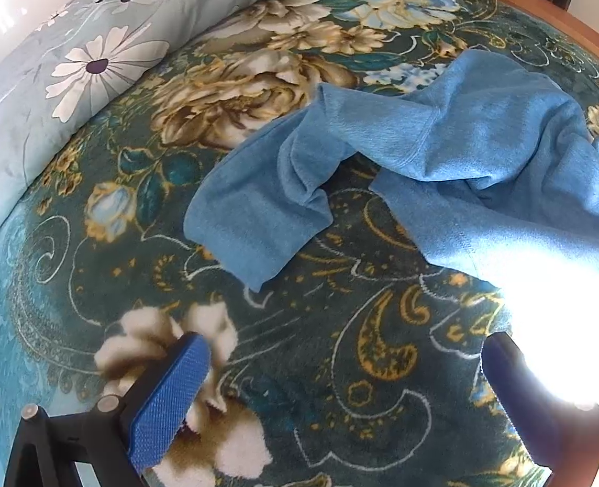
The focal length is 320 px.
Query: Work out how far the floral blanket at [294, 406] is from the spot at [386, 363]. (Unit: centimeters)
Result: 7.0 cm or so.
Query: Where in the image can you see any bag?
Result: I don't see the bag anywhere in the frame.
